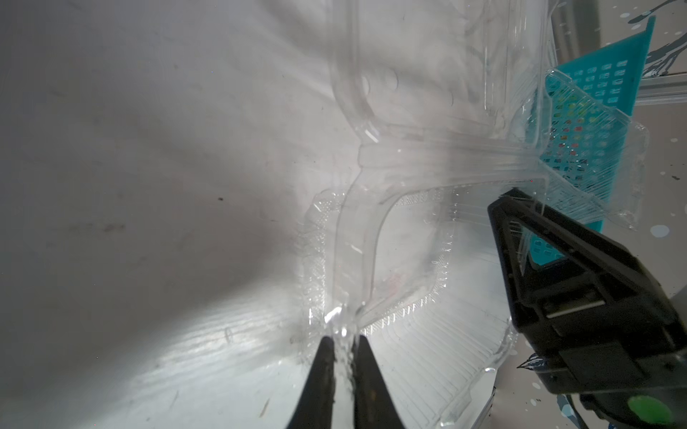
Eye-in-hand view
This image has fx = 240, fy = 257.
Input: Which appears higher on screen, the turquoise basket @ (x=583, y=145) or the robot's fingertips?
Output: the turquoise basket @ (x=583, y=145)
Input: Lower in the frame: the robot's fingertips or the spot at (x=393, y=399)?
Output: the spot at (x=393, y=399)
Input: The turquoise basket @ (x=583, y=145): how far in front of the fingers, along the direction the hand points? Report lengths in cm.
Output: 26.2
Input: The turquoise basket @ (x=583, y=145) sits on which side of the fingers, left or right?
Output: right
